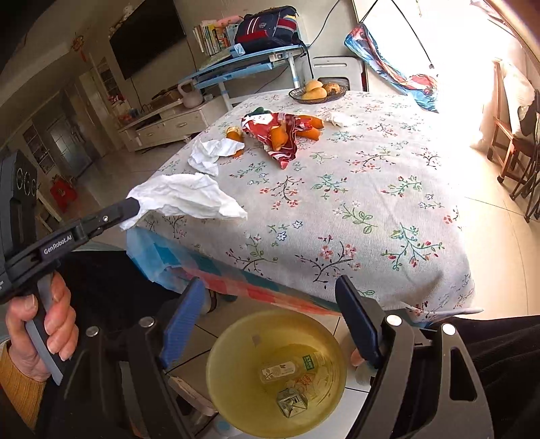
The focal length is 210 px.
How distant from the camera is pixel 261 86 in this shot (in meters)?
1.340

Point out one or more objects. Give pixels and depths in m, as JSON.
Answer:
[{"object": "small bottle", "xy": [287, 368], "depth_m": 0.395}, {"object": "yellow bin", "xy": [236, 341], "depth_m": 0.324}, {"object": "milk carton", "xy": [291, 402], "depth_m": 0.278}]

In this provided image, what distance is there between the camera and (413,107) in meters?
0.313

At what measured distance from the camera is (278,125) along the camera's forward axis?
0.302 meters

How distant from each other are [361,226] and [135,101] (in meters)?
3.034

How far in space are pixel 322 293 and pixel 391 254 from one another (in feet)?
0.240

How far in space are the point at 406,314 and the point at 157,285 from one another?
0.457 m

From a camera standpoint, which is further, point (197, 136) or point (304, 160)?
point (197, 136)

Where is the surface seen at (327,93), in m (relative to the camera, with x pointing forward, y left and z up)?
(0.413, -0.138, 0.321)

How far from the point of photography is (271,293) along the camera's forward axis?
1.147ft

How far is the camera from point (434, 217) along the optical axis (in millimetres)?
145

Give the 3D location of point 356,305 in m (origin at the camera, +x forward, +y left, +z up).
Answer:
(0.083, -0.039, -0.036)

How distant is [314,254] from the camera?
0.555ft

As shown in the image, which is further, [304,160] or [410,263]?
[304,160]

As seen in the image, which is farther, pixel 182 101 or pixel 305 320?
pixel 182 101

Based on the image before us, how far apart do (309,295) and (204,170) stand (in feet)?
0.764

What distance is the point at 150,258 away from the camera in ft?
1.239

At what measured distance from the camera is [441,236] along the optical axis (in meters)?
0.131
